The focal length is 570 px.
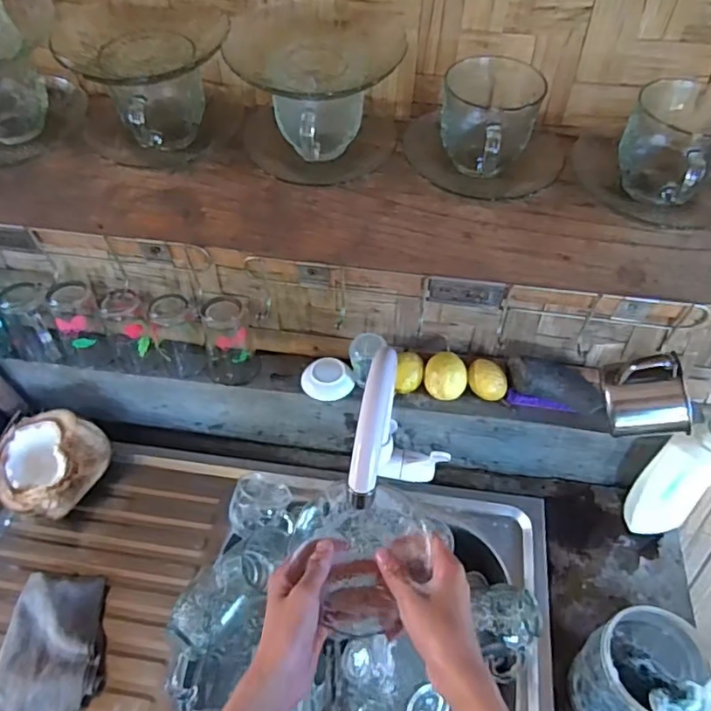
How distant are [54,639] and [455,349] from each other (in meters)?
0.591

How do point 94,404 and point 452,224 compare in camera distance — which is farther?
point 94,404

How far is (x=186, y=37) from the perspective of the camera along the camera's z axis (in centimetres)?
48.5

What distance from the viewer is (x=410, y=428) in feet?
2.515

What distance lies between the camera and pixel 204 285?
73.6cm

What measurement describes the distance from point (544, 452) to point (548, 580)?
0.528 ft

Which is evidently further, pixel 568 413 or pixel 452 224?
pixel 568 413

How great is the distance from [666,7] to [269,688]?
2.100 ft

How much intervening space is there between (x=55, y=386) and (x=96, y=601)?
31.3 centimetres

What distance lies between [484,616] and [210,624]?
0.299m

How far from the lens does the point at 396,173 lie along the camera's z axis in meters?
0.492

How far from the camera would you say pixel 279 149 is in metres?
0.505

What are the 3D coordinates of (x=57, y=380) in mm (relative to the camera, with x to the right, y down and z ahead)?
(-430, 36, 815)

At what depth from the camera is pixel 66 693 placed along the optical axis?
2.026 feet

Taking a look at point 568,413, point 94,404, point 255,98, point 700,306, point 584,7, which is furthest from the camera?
point 94,404

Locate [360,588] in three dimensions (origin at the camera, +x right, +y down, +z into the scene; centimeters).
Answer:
(0.5, 22.3, 54.1)

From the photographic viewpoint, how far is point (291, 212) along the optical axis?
476mm

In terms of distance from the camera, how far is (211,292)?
2.443ft

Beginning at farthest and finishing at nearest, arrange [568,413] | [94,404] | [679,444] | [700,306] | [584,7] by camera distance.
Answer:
1. [94,404]
2. [568,413]
3. [679,444]
4. [584,7]
5. [700,306]

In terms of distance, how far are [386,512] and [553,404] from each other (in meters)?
0.275

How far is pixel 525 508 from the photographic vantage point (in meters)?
0.761

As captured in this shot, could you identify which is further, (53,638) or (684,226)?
(53,638)

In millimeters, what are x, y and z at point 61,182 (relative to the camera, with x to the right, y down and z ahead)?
(-258, -152, 497)
